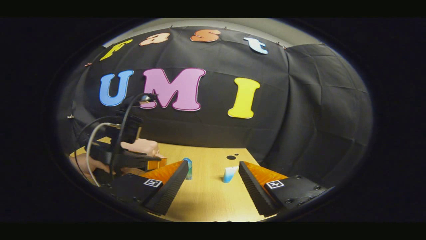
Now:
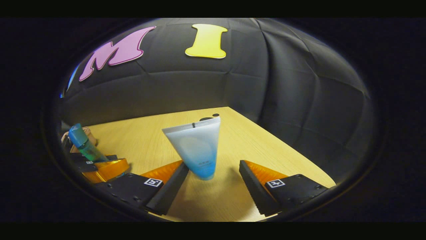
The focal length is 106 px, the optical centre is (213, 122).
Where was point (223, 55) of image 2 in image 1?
[251, 115]
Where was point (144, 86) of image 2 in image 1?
[197, 129]
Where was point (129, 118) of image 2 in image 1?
[179, 144]
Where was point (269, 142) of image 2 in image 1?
hidden
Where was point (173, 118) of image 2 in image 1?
[211, 152]
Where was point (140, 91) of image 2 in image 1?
[193, 131]
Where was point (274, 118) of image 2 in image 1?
[277, 160]
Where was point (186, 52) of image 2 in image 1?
[228, 113]
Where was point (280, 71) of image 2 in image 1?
[289, 125]
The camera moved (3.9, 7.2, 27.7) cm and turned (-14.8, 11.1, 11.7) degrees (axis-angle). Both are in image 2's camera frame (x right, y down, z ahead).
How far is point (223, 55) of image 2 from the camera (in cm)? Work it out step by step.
In image 1: (251, 115)
Lens distortion: too large to triangulate
Depth by eye ≈ 36.8 cm
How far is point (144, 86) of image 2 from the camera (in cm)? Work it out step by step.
In image 1: (197, 129)
Lens distortion: too large to triangulate
Depth by eye ≈ 31.1 cm
